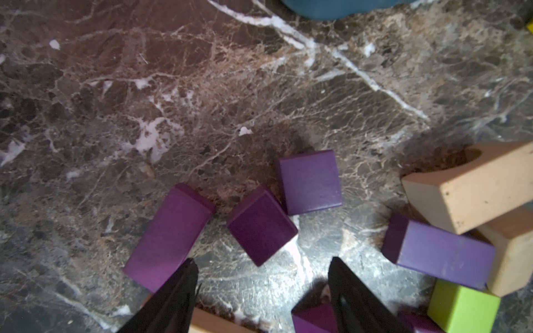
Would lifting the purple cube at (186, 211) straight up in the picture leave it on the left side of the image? Yes.
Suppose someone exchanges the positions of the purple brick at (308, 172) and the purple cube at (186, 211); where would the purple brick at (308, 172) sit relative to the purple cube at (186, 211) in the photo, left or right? Left.
